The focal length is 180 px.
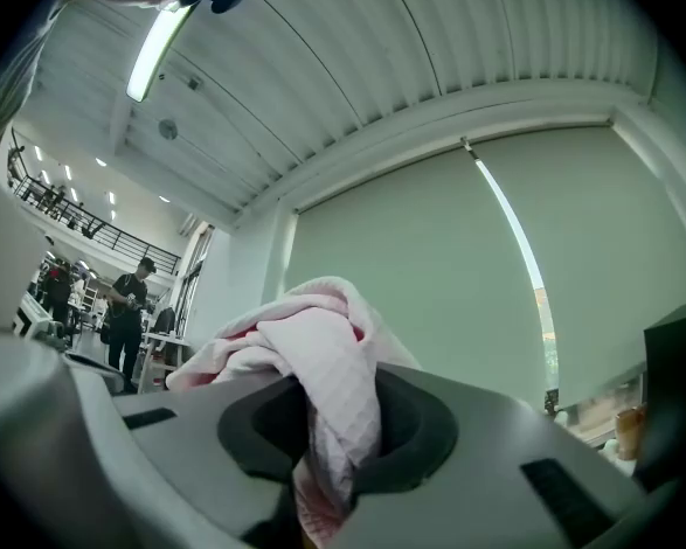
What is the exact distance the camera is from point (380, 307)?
3.442ft

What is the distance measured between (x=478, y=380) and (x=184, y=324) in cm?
553.8

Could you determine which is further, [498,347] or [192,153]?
[192,153]

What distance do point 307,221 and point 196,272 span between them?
434.0cm

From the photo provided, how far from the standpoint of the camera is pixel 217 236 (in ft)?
9.24

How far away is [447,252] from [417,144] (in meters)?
0.95

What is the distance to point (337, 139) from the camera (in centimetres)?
144.2

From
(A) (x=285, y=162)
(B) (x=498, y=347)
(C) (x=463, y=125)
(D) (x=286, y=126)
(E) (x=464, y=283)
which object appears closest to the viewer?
(B) (x=498, y=347)

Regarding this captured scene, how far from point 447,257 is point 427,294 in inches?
9.70

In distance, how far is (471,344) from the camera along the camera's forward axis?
0.73 m

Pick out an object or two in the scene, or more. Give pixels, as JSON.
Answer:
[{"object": "ribbed white ceiling", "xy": [434, 42]}]

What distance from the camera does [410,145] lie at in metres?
1.19

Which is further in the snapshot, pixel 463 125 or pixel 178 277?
pixel 178 277

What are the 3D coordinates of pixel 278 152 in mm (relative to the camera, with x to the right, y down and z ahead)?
(-660, -1255, 1539)

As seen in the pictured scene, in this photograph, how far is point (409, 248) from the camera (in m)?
1.07

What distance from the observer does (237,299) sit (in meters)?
1.60

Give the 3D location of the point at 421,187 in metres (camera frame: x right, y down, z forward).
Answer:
(0.582, -0.644, 1.170)

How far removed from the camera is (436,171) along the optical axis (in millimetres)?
1139
